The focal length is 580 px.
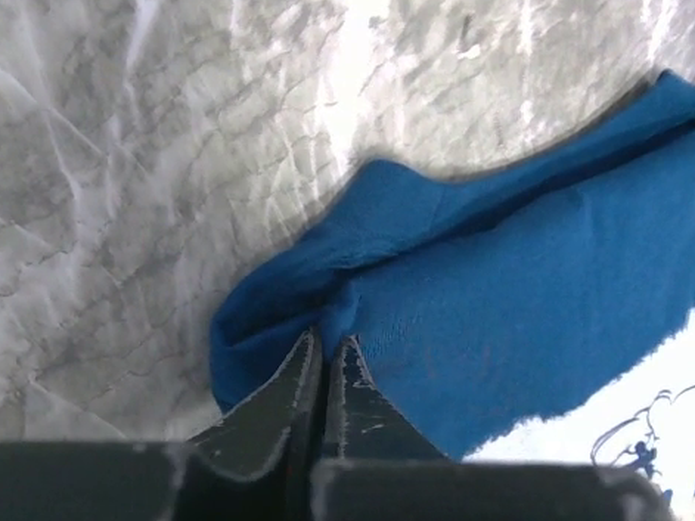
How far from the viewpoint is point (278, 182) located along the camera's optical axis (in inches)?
5.94

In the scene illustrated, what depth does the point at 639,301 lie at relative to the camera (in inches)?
9.03

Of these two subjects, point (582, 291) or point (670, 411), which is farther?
point (670, 411)

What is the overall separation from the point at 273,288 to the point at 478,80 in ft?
0.30

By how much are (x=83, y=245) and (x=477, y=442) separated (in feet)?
0.46

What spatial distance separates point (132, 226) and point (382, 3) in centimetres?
8.8

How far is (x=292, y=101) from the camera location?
0.15m

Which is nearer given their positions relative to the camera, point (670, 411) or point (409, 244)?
point (409, 244)

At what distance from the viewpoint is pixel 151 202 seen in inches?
5.26

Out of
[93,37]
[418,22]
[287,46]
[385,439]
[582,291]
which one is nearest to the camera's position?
[385,439]

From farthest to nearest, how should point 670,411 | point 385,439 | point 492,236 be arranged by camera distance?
point 670,411 > point 492,236 > point 385,439

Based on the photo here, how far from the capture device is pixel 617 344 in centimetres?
22.7

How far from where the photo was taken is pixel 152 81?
0.13 meters

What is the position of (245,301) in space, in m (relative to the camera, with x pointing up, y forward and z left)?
(-0.011, 0.151, 0.027)

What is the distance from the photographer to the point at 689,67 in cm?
25.1

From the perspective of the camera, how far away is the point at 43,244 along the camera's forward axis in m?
0.12

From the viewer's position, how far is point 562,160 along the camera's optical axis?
21.1 centimetres

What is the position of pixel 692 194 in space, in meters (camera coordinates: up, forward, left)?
(0.027, 0.234, -0.142)

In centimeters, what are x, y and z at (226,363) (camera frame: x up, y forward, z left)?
(-2.7, 14.9, 3.1)

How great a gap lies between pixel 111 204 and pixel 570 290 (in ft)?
0.51

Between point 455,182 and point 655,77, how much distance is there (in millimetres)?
118

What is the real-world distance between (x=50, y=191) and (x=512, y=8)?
0.14 m
